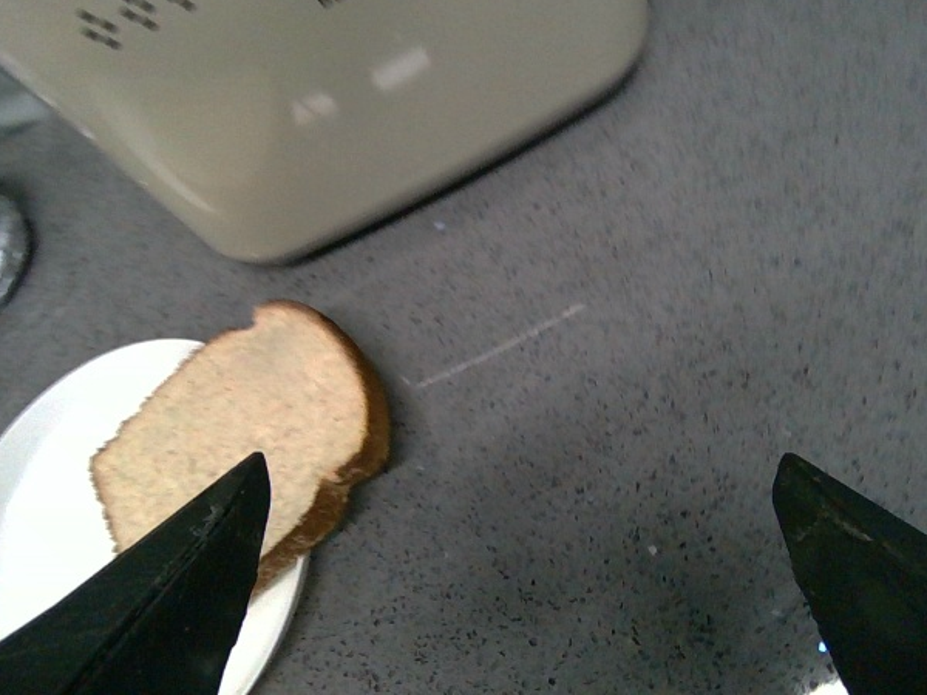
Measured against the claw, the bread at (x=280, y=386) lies left.
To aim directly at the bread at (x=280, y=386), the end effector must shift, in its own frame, down.
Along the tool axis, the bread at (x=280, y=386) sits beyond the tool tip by 5 in.
